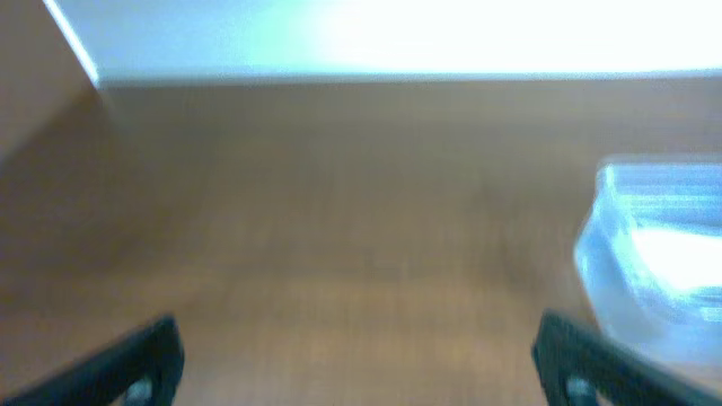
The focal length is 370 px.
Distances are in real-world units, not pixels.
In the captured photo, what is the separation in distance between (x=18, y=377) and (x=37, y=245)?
157mm

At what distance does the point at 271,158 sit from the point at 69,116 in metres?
0.38

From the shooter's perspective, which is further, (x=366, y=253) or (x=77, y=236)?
(x=77, y=236)

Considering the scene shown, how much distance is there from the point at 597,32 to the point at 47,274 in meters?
0.80

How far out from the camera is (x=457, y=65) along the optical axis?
63.0 centimetres

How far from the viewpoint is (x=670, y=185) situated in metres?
0.32

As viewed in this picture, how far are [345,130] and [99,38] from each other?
48.3 centimetres

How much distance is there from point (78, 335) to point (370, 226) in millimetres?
287

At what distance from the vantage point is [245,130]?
0.53m

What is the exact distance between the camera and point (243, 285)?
13.78 inches

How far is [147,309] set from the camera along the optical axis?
1.102ft

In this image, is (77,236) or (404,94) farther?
(404,94)

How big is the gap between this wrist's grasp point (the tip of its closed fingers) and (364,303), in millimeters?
243

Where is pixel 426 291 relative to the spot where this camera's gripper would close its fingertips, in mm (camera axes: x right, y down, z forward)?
(61, 47, 243)

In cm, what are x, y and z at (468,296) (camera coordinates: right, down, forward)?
(9.7, 8.4, 33.2)

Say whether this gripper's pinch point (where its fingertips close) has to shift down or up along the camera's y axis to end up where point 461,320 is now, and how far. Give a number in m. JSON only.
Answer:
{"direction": "down", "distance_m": 0.067}

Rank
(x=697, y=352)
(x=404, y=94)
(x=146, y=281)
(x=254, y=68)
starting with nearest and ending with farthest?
(x=697, y=352) → (x=146, y=281) → (x=404, y=94) → (x=254, y=68)

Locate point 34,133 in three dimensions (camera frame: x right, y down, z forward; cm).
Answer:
(-50.3, -10.8, 55.6)

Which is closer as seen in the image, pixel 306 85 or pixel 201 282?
pixel 201 282

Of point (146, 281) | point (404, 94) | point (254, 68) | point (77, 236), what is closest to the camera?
point (146, 281)

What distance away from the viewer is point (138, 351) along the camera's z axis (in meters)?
0.08

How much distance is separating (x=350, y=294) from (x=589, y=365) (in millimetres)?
276

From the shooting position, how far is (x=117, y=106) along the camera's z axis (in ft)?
1.97

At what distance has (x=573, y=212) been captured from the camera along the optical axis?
39.6cm

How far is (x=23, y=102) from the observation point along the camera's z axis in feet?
1.85

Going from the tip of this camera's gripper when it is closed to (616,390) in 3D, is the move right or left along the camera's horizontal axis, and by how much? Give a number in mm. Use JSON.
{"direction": "right", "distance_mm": 48}

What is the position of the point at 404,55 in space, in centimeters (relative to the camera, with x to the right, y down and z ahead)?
(7.2, -25.2, 62.3)
